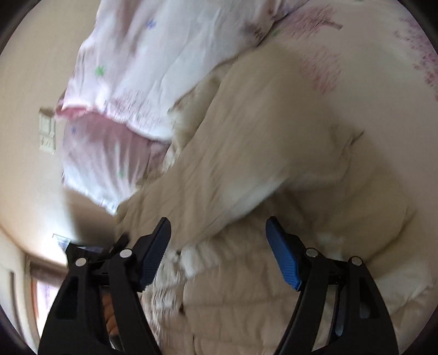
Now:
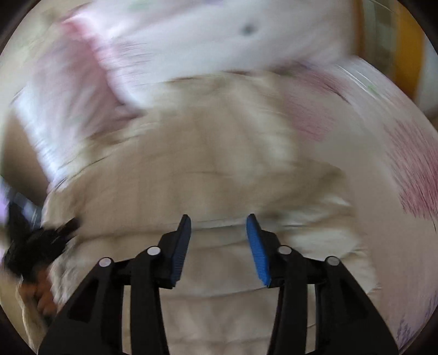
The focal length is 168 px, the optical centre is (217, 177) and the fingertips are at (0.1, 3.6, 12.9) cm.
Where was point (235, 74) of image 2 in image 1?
[225, 65]
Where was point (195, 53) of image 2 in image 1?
[174, 74]
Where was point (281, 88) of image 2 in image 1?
[275, 52]
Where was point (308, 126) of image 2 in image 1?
[318, 78]
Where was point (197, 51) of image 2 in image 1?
[173, 71]
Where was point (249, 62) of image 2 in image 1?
[225, 50]
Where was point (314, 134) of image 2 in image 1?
[327, 84]
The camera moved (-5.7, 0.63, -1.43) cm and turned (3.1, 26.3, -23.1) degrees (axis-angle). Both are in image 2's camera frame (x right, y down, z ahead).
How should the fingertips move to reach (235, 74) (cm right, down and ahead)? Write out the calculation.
Match in image 1: (225, 65)
Lens distortion: too large to triangulate
Estimated depth ≈ 24.2 cm
Right of the camera ≈ 3.0 cm
Down from the camera ≈ -17.2 cm
Offset = (right, down, depth) − fingertips = (3.0, -17.2, 24.2) − (0.1, 3.6, 12.9) = (2.9, -20.8, 11.3) cm
Is that point where the fingertips would close? no
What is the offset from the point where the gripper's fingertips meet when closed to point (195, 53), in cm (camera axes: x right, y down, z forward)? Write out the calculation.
Match in image 1: (174, 74)
Lens distortion: too large to triangulate
Estimated depth ≈ 21.7 cm
Right of the camera ≈ -3.6 cm
Down from the camera ≈ -20.1 cm
Offset = (right, down, depth) − fingertips = (-3.6, -20.1, 21.7) − (0.1, 3.6, 12.9) = (-3.7, -23.7, 8.8) cm
Is that point where the fingertips would close? no
